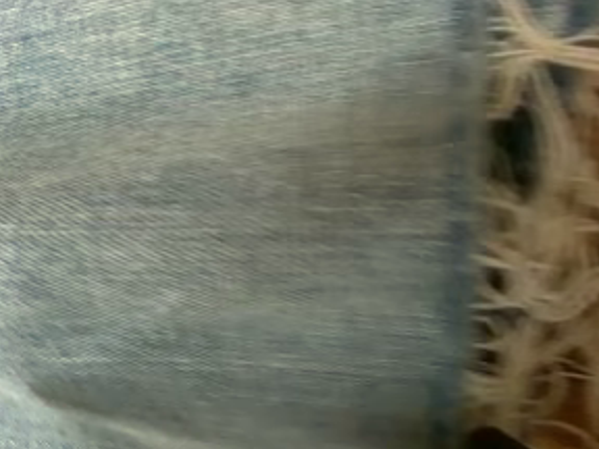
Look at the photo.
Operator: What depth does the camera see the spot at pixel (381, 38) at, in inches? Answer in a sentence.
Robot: The camera is 4.1in from the spot at pixel (381, 38).
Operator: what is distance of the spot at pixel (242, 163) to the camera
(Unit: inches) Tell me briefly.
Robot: Depth: 4.4in.
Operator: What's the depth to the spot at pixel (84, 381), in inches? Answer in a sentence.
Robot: The camera is 4.8in from the spot at pixel (84, 381).
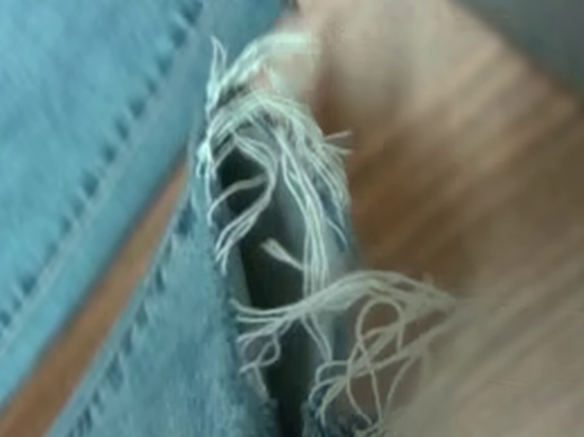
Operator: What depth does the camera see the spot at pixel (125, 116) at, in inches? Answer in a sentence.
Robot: The camera is 9.7in from the spot at pixel (125, 116).
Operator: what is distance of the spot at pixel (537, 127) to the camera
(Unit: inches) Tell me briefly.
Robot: Depth: 8.5in.
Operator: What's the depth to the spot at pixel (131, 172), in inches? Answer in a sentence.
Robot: The camera is 9.8in from the spot at pixel (131, 172).
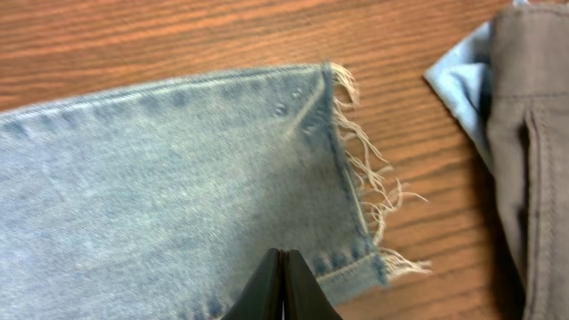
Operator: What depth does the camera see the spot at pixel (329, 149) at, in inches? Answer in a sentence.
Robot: The camera is 6.0in from the spot at pixel (329, 149).
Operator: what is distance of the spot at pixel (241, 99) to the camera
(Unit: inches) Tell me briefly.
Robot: Depth: 6.1in.
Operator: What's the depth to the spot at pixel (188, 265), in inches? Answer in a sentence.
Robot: The camera is 6.1in from the spot at pixel (188, 265).
